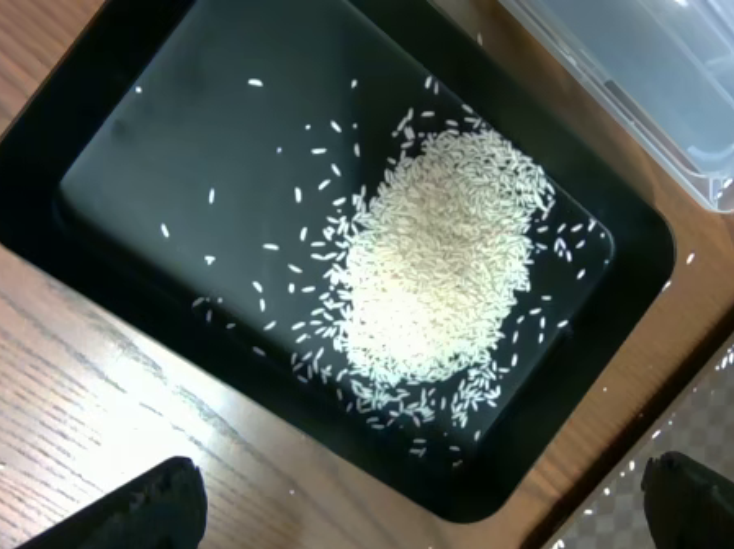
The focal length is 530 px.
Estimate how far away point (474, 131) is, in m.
0.28
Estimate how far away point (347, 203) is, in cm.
26.9
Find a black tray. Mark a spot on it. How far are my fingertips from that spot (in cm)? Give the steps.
Where the fingertips would meet: pixel (415, 483), depth ≈ 9.5 cm
Black tray: pixel (146, 128), depth ≈ 24.6 cm
Forward = object depth - fingertip depth = 24.6 - 9.5 = 15.1 cm
Right of the fingertips ≈ -12.7 cm
Down from the fingertips ≈ -11.2 cm
Distance = √(forward² + right² + down²) = √(15.1² + (-12.7)² + (-11.2)²) = 22.7 cm
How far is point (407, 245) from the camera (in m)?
0.28
